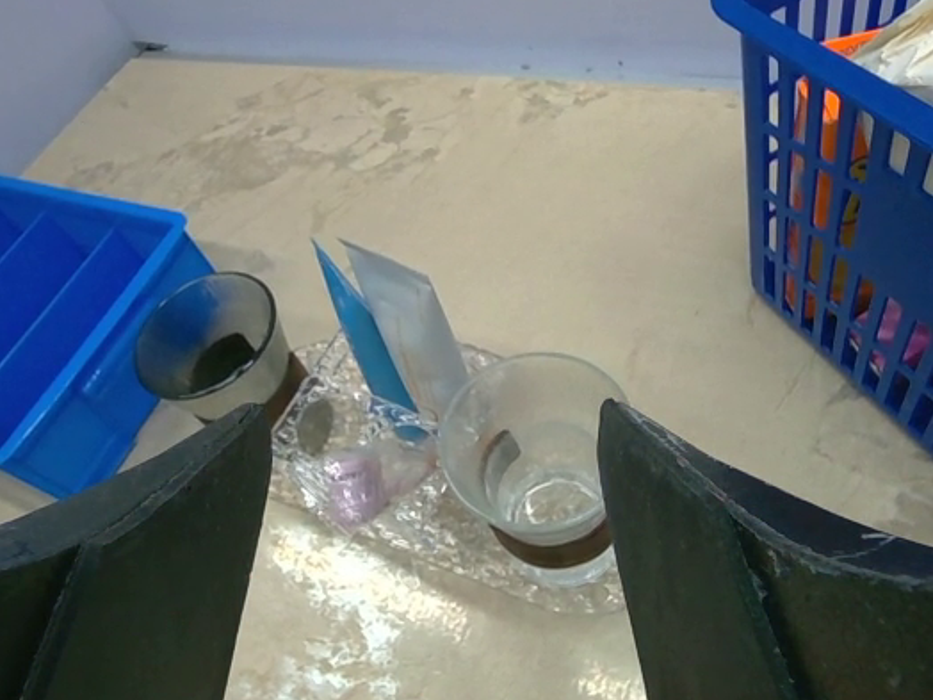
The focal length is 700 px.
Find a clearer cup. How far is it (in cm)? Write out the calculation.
Position in the image: (520, 424)
Edge pixels: (521, 562), (537, 353)
Size in the image = √((537 - 521)² + (562 - 353)²) = 210 px
Actual size ≈ 10.1 cm
Depth = focal length × actual size / size in the image = 700 × 10.1 / 210 = 33.7 cm
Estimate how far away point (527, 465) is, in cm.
38.0
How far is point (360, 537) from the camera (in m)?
0.407
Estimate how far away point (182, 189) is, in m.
0.642
